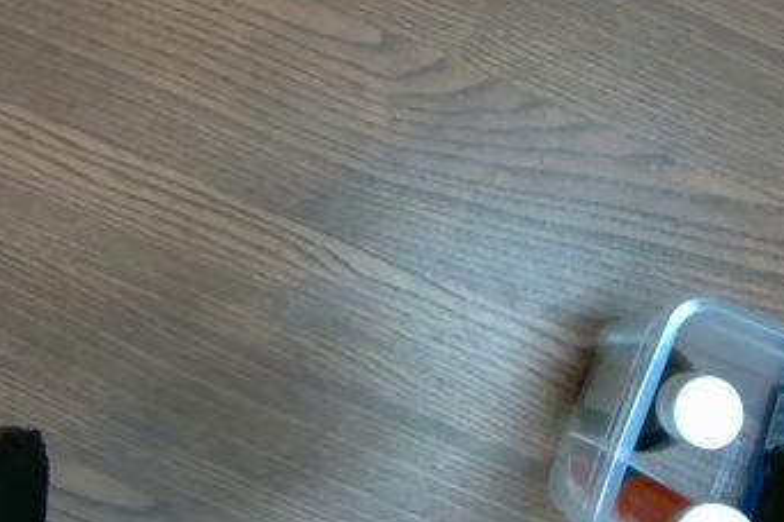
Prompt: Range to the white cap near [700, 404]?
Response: About 305 mm

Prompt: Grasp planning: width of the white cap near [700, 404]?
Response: About 34 mm

